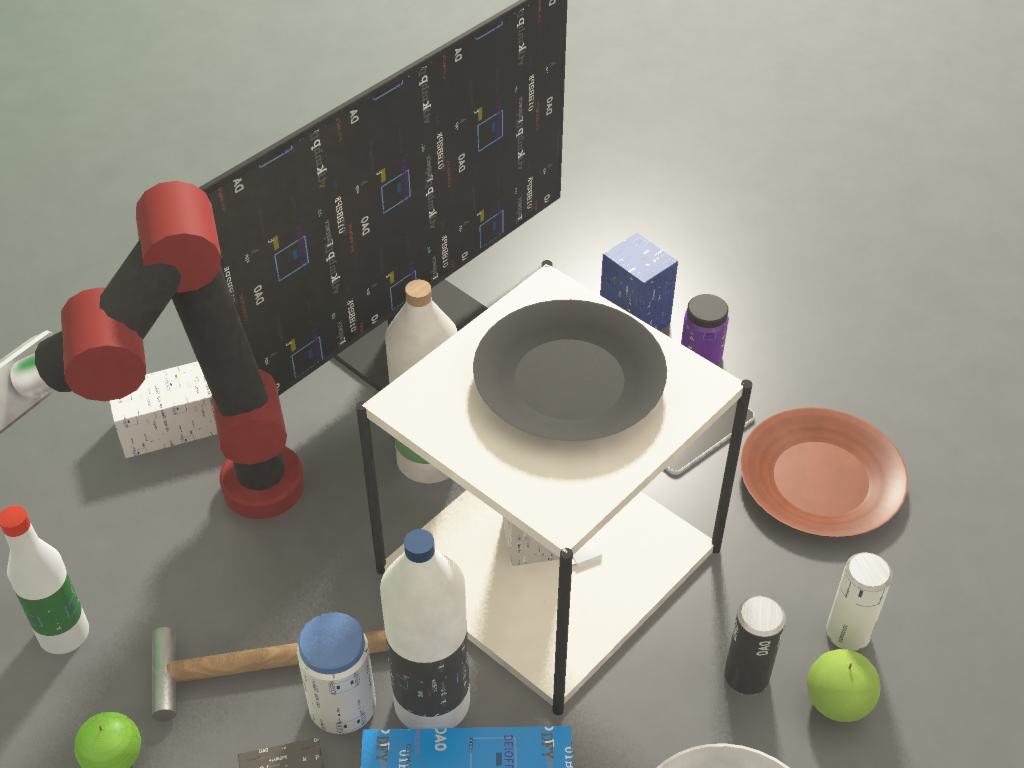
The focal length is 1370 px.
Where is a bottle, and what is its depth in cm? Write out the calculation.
Position in the image: (42, 585)
Endpoints: (14, 590), (65, 567)
Apparent span = √((65 − 14)² + (590 − 567)²) = 56 px
Real span ≈ 5.9 cm
Distance from the camera = focal length × real span ÷ apparent span = 1370 × 5.9 ÷ 56 = 144.3 cm
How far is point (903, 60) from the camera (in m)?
2.452
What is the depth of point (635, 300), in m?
1.913
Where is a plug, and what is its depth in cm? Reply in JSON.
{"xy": [586, 555], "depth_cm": 169.1}
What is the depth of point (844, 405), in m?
1.891
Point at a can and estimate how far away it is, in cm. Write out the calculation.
Position in the image: (858, 601)
Endpoints: (836, 594), (880, 609)
Apparent span = √((880 − 836)² + (609 − 594)²) = 46 px
Real span ≈ 5.0 cm
Distance from the camera = focal length × real span ÷ apparent span = 1370 × 5.0 ÷ 46 = 148.9 cm
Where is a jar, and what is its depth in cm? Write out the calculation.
Position in the image: (706, 327)
Endpoints: (683, 324), (726, 331)
Apparent span = √((726 − 683)² + (331 − 324)²) = 44 px
Real span ≈ 6.0 cm
Distance from the camera = focal length × real span ÷ apparent span = 1370 × 6.0 ÷ 44 = 186.8 cm
